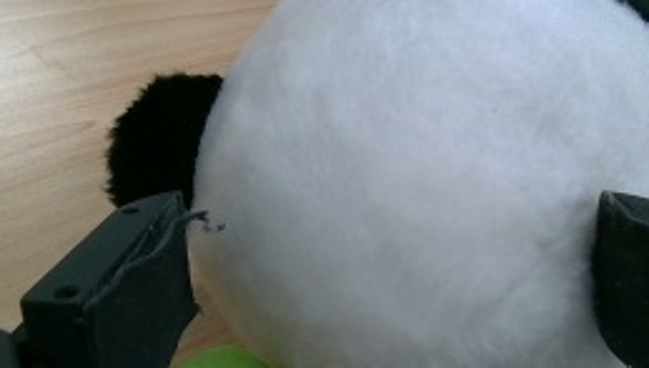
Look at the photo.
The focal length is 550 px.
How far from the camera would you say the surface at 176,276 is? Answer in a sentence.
The depth of the surface at 176,276 is 3.7 in.
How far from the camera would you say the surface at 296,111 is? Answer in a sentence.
The depth of the surface at 296,111 is 4.5 in.
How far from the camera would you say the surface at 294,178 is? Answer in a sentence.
The depth of the surface at 294,178 is 4.4 in.
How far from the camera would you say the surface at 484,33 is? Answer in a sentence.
The depth of the surface at 484,33 is 4.4 in.
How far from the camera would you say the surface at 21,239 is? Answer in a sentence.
The depth of the surface at 21,239 is 6.5 in.
